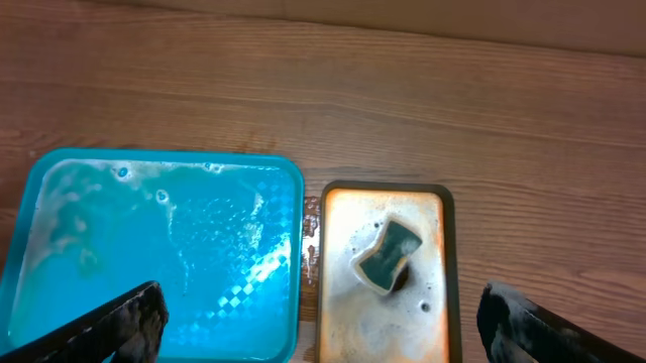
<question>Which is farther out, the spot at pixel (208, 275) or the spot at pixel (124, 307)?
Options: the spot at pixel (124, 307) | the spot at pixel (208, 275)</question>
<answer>the spot at pixel (208, 275)</answer>
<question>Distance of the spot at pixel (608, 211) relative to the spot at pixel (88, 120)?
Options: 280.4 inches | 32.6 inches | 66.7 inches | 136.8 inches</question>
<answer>32.6 inches</answer>
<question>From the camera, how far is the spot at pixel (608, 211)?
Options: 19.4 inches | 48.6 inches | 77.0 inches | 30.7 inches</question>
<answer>19.4 inches</answer>
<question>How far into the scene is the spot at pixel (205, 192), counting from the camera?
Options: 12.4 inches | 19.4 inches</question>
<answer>19.4 inches</answer>
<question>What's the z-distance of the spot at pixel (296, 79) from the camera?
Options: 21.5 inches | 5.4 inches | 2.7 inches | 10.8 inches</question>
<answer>21.5 inches</answer>
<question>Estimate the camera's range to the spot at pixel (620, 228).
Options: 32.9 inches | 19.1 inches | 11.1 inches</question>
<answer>19.1 inches</answer>
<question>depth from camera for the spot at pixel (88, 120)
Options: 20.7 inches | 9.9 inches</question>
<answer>20.7 inches</answer>
